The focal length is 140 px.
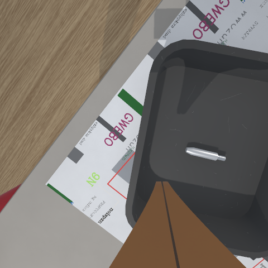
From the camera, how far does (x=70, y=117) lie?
89.8cm

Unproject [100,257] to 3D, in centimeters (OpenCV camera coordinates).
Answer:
(-4.7, 18.2, 21.3)

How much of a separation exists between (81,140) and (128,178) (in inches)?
3.04

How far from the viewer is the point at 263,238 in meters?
0.139

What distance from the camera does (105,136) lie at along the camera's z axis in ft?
0.592

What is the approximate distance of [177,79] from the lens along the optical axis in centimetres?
15.6

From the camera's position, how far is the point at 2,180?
102.6cm

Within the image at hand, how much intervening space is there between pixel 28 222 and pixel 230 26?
36.1 cm

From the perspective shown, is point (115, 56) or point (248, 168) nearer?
point (248, 168)

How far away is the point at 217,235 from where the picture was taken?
14.7 centimetres

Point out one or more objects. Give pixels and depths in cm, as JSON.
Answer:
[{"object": "tray", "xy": [238, 126], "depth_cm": 15.6}, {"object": "plug", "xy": [204, 153], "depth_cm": 15.7}]

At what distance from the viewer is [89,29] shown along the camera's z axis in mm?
805

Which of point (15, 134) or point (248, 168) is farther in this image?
point (15, 134)

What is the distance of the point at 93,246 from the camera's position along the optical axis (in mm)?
211

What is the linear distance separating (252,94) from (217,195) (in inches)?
5.07

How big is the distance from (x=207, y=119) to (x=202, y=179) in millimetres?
76

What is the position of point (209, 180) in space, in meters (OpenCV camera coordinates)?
(0.096, 0.059, 0.170)
